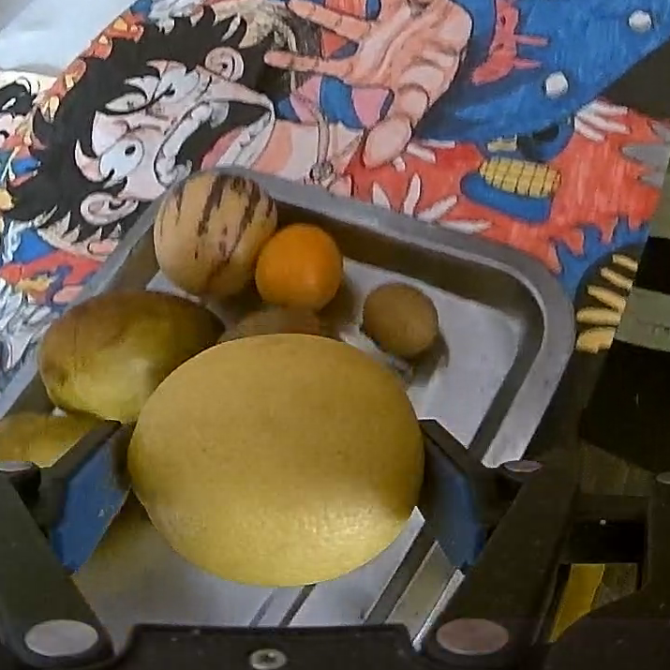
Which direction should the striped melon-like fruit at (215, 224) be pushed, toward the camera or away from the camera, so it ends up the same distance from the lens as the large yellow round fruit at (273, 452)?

toward the camera

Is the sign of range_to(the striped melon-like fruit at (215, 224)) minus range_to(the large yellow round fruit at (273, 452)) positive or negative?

positive

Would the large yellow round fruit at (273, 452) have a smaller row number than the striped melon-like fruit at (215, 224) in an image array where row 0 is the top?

no

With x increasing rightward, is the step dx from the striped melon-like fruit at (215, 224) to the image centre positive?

yes

